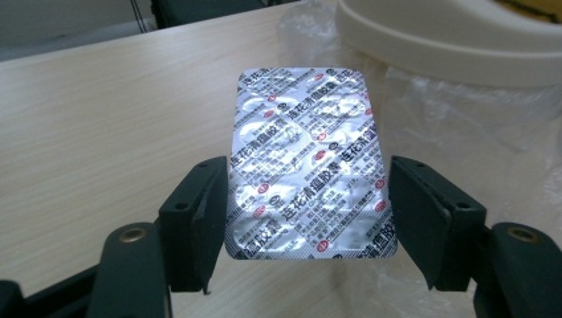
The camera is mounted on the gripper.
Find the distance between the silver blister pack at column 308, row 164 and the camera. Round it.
4 inches.
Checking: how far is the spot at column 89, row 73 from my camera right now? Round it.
13 inches.
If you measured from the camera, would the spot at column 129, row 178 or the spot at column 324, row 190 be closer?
The spot at column 324, row 190.
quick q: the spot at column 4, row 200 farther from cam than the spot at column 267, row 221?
Yes.
